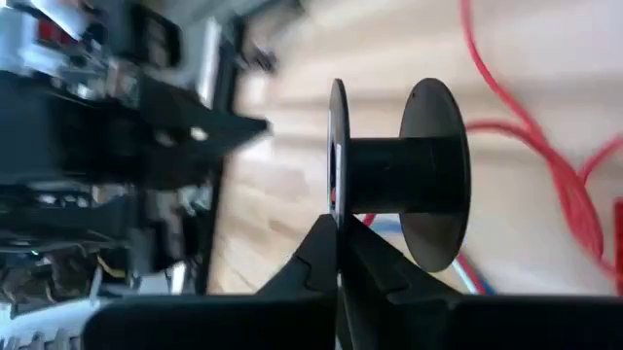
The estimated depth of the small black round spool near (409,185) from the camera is 12cm.
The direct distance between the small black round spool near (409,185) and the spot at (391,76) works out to 21cm.
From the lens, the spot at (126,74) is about 20cm away.
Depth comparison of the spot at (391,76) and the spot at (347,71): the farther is the spot at (347,71).
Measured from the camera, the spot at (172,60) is 23cm away.
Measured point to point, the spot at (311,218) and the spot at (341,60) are 18cm apart.
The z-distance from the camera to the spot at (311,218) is 36cm.
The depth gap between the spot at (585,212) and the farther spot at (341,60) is 18cm.
